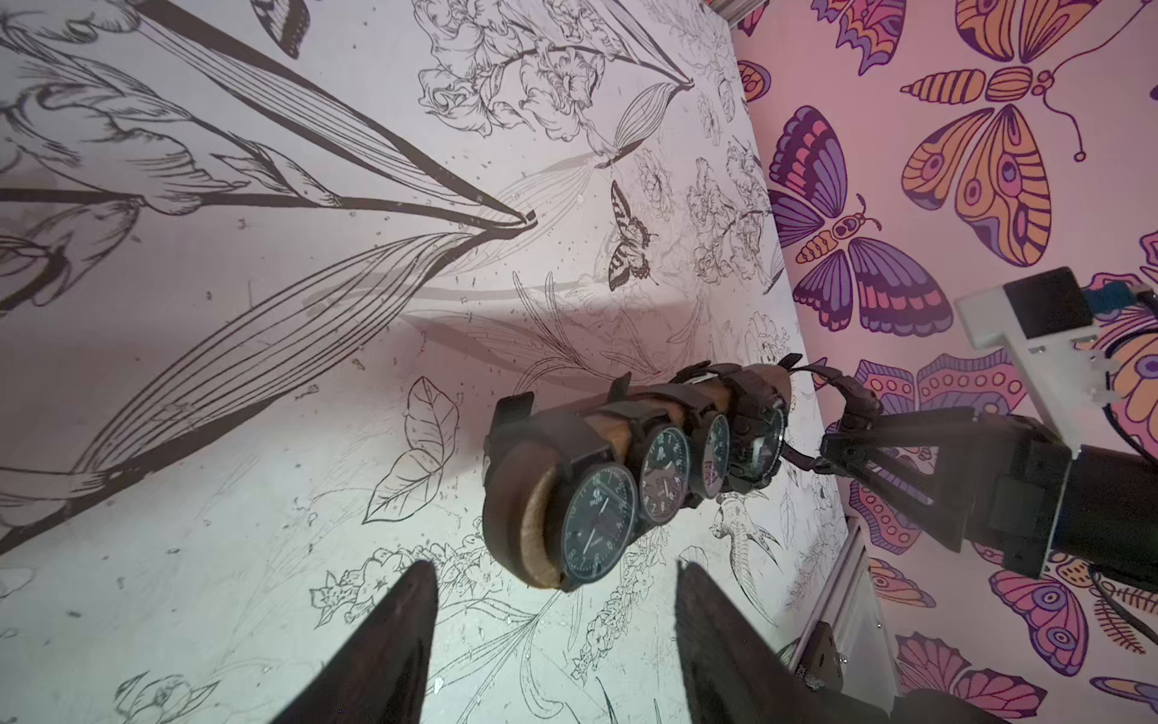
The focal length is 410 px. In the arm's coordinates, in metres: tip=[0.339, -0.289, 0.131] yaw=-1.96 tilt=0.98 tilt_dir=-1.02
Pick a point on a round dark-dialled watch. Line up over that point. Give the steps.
Round dark-dialled watch: pixel (597, 533)
Spot straight below the gripper: (382, 532)
Gap right in the image ~ 0.045 m
Gap up in the image ~ 0.004 m
Image right, in the arm's axes = (cos(yaw), sin(yaw)) = (cos(-1.96), sin(-1.96)) = (-0.379, -0.925)
Image up, in the arm's axes = (-sin(yaw), cos(yaw)) = (0.925, -0.379)
Move = gap right * image right + gap up * image up = 0.045 * (-0.379, -0.925) + 0.004 * (0.925, -0.379) = (-0.013, -0.043) m
Target = tip + move = (0.339, -0.289) + (-0.013, -0.043) = (0.326, -0.332) m
Length of the move = sqrt((-0.013)**2 + (-0.043)**2) = 0.045 m
Lined up to begin with (within 0.02 m)? 0.045 >= 0.02, so no
